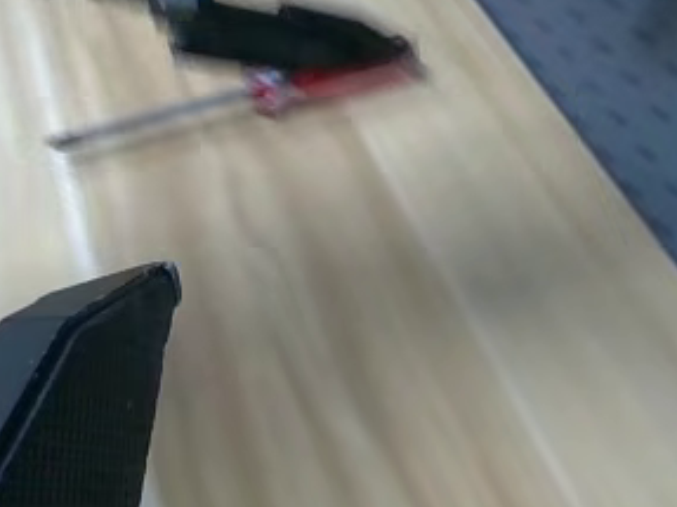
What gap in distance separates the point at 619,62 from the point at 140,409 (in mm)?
352

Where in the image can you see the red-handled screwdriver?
(263, 93)

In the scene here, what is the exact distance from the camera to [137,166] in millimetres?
437

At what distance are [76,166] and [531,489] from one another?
0.818ft

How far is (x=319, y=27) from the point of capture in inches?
10.78

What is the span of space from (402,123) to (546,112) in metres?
0.075

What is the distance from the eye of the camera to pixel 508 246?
0.408m

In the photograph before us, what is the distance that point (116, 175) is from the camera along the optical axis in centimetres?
43.4

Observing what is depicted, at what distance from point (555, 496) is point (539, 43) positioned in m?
0.237

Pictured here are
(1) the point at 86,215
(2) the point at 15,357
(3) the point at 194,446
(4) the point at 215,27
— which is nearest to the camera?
(2) the point at 15,357

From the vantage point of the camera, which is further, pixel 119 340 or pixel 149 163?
pixel 149 163

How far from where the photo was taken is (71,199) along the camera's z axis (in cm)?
42.5

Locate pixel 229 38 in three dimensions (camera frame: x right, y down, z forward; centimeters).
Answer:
(-3.1, -6.2, 26.6)

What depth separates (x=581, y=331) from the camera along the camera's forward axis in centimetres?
38.1

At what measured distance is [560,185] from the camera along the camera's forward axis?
431mm

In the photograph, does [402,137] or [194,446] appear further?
[402,137]

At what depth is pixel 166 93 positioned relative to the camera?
1.539ft

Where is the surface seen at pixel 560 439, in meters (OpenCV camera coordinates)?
(0.085, 0.071, 0.353)
